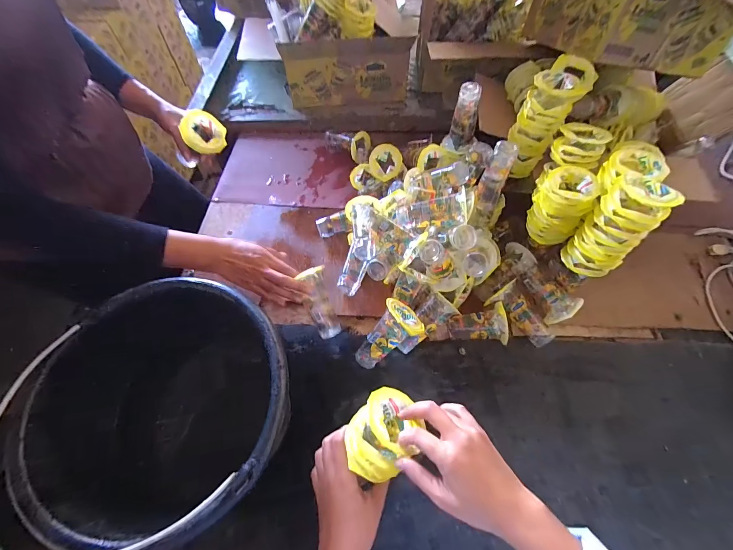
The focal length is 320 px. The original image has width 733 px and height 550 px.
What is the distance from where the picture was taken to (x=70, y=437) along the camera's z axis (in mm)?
348

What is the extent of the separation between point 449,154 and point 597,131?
26.5 cm

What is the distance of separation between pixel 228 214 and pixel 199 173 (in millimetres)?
1123

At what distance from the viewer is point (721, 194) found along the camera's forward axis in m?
0.810

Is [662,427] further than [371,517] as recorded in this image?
Yes

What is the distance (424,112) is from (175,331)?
2.659 feet

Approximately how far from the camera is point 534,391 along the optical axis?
0.548 meters

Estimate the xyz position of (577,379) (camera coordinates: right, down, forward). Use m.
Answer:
(0.369, 0.183, 0.555)

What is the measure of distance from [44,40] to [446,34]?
0.868 meters

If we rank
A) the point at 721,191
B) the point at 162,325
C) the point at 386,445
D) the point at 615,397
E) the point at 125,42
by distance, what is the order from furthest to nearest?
the point at 125,42 → the point at 721,191 → the point at 615,397 → the point at 162,325 → the point at 386,445

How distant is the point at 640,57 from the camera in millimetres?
580

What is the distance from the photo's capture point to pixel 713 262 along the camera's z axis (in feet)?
2.214

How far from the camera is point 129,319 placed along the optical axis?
42.7 centimetres

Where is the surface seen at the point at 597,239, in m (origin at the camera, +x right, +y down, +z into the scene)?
(0.349, -0.054, 0.480)

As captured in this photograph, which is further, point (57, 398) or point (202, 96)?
point (202, 96)

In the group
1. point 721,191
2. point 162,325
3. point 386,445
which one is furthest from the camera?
point 721,191

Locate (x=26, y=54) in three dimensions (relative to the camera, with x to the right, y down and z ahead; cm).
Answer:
(-46.6, -30.3, 43.5)

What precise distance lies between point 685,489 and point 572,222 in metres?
0.436

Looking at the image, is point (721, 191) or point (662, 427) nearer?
point (662, 427)

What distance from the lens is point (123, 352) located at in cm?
41.8

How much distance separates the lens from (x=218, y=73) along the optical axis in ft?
3.209

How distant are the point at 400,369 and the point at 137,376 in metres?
0.401

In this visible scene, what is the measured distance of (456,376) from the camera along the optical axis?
56.6cm
